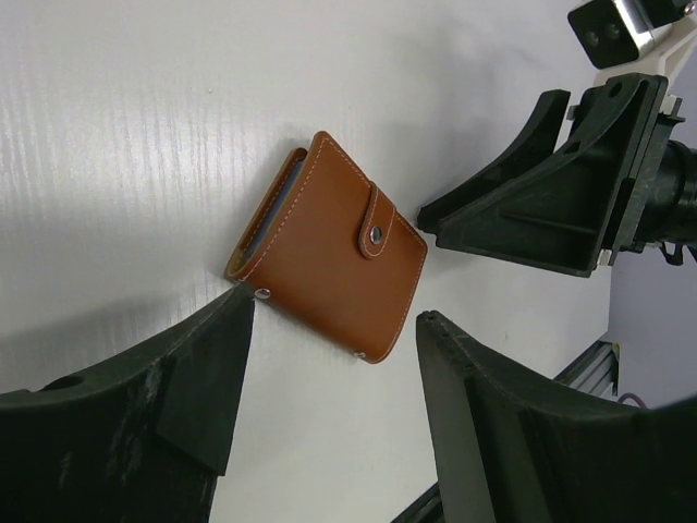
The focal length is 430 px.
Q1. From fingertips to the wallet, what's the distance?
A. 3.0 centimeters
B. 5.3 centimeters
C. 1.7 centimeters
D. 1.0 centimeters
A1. B

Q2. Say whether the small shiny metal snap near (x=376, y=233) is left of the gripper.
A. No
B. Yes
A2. A

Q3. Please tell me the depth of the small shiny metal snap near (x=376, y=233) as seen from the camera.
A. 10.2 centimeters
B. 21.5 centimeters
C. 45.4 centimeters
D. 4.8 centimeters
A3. B

